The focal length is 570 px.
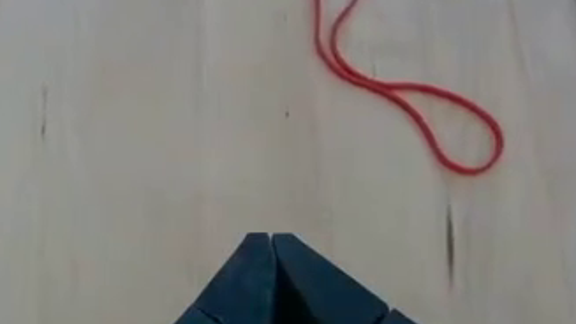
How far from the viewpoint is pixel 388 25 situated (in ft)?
0.864

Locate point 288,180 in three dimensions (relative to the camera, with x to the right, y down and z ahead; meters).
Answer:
(-0.001, 0.007, 0.232)

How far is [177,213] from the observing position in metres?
0.220

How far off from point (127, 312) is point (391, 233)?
0.347 feet

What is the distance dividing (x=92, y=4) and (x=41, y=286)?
4.96 inches

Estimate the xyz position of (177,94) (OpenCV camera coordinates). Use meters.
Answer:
(-0.047, -0.029, 0.238)

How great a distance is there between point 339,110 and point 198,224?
0.077 meters

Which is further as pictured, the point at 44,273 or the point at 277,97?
the point at 277,97

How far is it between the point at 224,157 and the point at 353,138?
5.4 cm

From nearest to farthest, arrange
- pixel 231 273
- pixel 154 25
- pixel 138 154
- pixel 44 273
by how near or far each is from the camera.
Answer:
pixel 231 273 < pixel 44 273 < pixel 138 154 < pixel 154 25

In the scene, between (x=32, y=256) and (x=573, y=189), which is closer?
(x=32, y=256)

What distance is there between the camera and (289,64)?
0.250m

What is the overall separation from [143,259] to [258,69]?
0.309 ft

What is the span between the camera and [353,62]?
10.02 inches

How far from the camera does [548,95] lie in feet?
0.859

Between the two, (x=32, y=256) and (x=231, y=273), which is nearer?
(x=231, y=273)

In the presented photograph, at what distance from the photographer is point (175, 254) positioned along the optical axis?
21.5 cm

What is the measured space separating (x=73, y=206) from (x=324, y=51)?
12.6 cm

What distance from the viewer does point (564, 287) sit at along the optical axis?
0.764 feet

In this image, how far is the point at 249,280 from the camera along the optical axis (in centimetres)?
8.3

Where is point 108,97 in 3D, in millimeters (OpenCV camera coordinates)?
(-76, -27, 233)

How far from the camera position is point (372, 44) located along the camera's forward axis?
25.9 cm

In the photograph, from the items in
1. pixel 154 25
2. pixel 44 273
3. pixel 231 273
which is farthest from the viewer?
pixel 154 25
